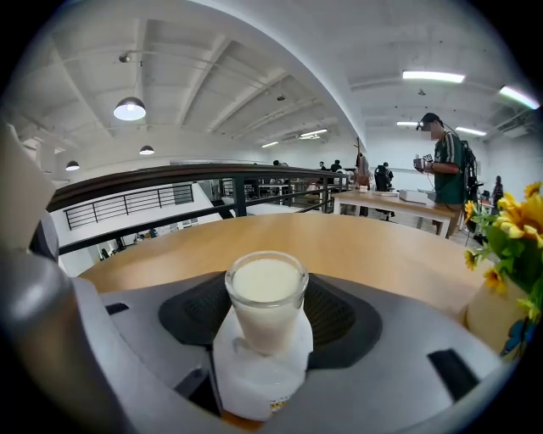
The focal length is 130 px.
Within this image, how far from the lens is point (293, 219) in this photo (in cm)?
45.9

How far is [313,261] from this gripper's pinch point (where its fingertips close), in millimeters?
146

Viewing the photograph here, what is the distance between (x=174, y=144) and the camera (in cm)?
401.5

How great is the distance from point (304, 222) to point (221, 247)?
27.3cm

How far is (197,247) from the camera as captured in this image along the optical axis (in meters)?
0.28

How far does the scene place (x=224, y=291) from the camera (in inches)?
3.12

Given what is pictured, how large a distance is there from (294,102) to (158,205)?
6401 millimetres

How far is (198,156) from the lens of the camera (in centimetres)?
476.2

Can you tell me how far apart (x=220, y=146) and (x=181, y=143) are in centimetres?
167.9

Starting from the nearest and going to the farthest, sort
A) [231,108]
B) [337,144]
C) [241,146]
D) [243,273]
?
[243,273], [231,108], [337,144], [241,146]

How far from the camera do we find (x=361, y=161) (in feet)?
5.93

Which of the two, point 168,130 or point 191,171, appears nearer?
point 191,171

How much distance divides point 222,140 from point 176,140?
6.613 feet

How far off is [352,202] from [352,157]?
14.888 feet

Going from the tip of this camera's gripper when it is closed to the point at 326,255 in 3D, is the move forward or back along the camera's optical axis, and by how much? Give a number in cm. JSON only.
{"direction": "forward", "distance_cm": 12.9}

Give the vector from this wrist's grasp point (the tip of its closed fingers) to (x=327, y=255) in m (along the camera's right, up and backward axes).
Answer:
(0.116, -0.027, -0.128)

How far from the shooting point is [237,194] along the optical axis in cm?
69.6

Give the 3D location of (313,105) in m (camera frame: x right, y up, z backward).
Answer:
(1.220, 3.201, -2.976)

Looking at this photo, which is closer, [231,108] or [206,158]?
[231,108]

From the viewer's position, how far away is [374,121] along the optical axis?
3.13m

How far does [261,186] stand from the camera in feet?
14.20

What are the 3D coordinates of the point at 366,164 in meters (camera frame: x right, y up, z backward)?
(1.606, 0.846, -1.793)

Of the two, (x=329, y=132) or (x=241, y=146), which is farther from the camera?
(x=241, y=146)

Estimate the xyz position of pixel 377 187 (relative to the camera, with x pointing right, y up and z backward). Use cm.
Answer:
(178.6, 45.8, -177.2)

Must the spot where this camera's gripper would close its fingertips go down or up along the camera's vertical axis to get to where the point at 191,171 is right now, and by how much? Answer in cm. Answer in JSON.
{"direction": "up", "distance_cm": 23.7}

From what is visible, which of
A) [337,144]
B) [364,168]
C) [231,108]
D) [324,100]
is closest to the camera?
[324,100]

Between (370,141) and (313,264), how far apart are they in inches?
226.76
